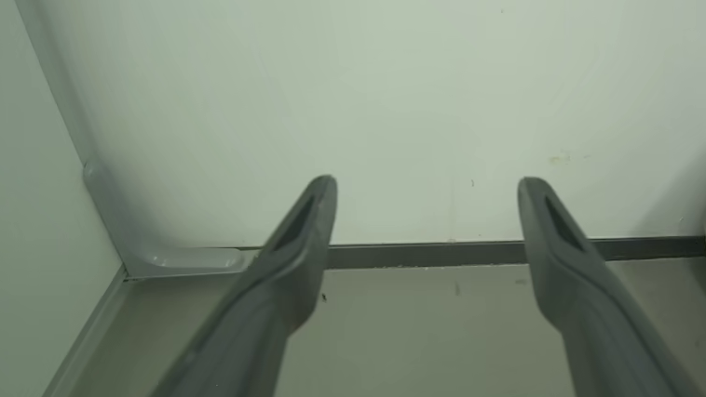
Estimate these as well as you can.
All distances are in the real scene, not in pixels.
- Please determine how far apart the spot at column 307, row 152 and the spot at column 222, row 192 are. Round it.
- My estimate is 15cm.
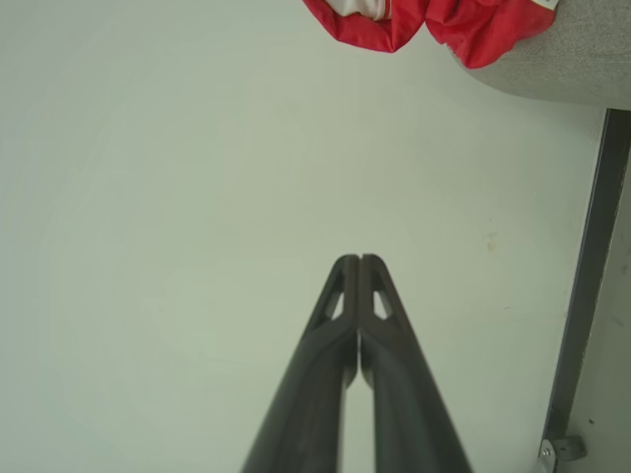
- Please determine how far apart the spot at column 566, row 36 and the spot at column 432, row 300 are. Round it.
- My estimate is 51cm.
